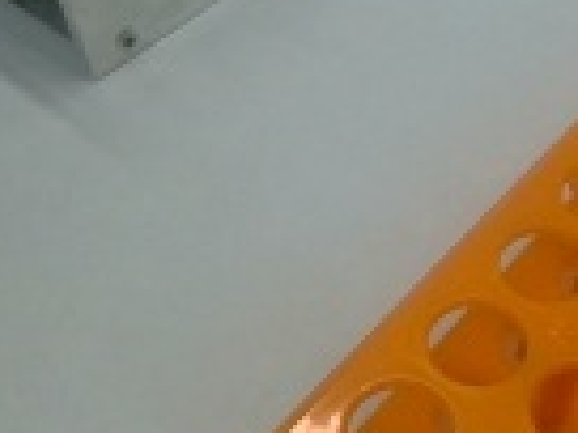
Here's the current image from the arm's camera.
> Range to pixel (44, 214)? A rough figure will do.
28 centimetres
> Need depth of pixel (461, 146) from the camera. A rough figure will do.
27 centimetres
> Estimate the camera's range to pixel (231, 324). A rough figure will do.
24 centimetres
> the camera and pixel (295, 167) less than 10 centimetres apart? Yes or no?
no
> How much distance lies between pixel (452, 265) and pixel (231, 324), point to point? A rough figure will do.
8 centimetres
